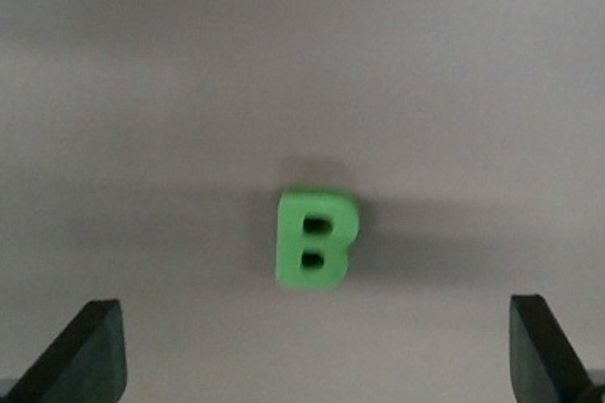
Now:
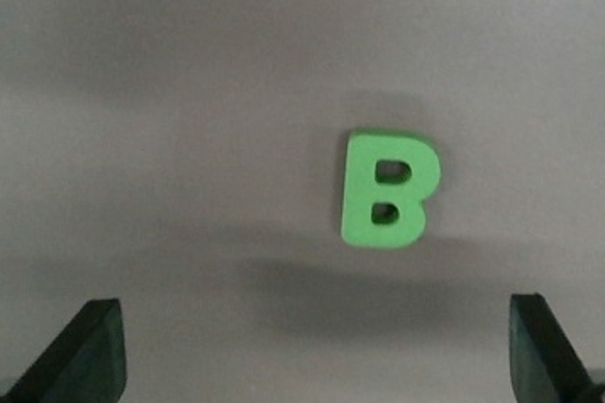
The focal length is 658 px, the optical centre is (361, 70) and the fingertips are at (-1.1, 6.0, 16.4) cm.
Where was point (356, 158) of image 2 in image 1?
[286, 215]
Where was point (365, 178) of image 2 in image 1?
[294, 233]
